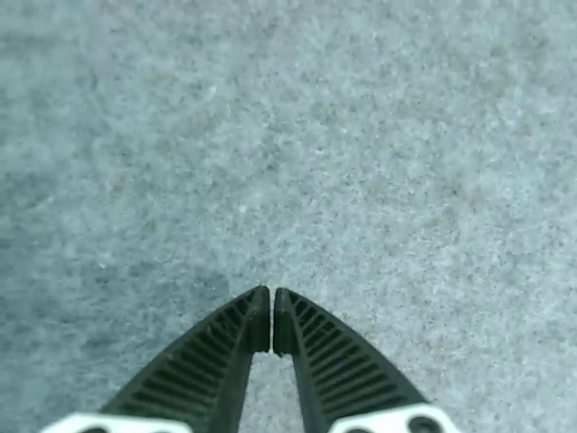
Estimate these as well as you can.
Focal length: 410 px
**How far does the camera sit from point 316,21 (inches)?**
about 7.3in

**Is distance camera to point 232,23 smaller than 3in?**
no

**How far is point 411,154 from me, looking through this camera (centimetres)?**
about 18.0cm

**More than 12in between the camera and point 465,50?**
no

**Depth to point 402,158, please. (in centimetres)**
about 17.8cm

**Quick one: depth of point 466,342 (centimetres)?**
about 16.6cm

